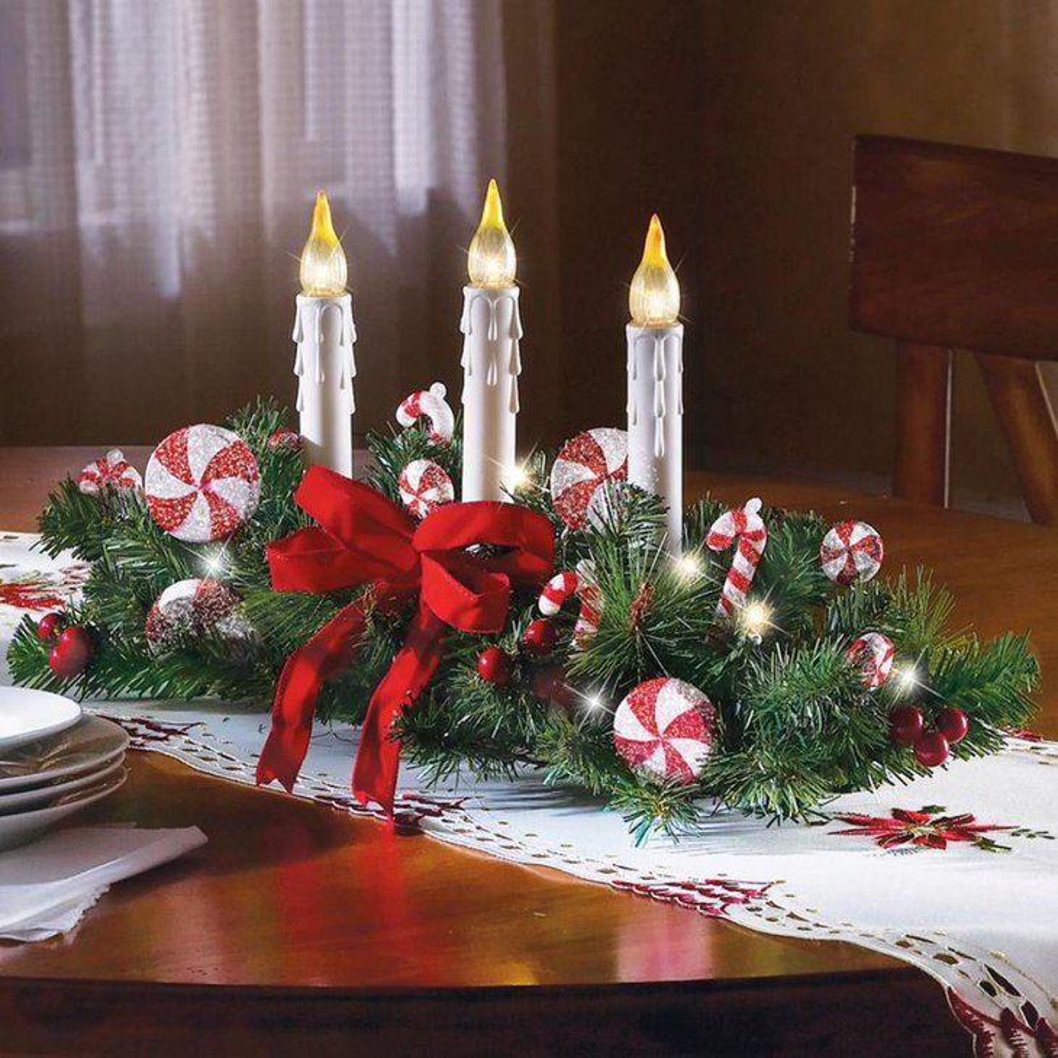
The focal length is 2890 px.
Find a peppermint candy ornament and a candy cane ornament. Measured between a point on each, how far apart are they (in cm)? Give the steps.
Peppermint candy ornament: at (202, 483), depth ~ 181.8 cm
Candy cane ornament: at (744, 552), depth ~ 165.4 cm
Difference across the image ~ 33.2 cm
Depth difference = 181.8 - 165.4 = 16.4 cm
Distance = sqrt(difference across the image**2 + depth difference**2) = sqrt(33.2**2 + 16.4**2) = 37.0 cm
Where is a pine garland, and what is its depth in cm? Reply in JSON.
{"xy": [638, 641], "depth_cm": 161.9}
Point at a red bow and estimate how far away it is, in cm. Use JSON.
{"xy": [393, 580], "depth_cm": 171.0}
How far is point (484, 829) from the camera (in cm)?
161.9
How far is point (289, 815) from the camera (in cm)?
164.7
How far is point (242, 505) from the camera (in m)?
1.828
